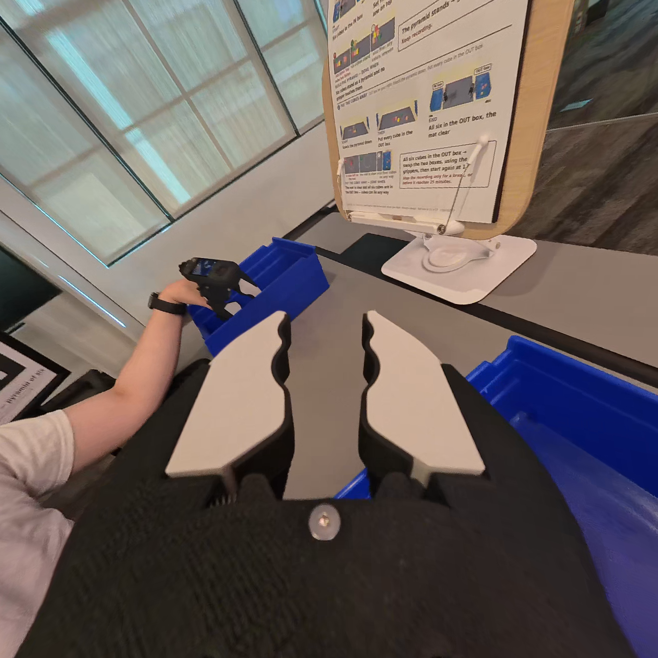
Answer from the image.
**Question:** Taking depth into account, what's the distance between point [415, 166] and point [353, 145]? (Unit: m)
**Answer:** 0.135 meters

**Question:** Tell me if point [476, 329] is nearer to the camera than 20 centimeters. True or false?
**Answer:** false

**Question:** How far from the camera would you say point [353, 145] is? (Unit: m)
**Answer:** 0.427 meters

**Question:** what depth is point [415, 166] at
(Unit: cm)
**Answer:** 34.4 centimeters

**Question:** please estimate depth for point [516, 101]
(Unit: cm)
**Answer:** 23.9 centimeters

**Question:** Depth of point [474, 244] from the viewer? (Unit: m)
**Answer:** 0.485 meters

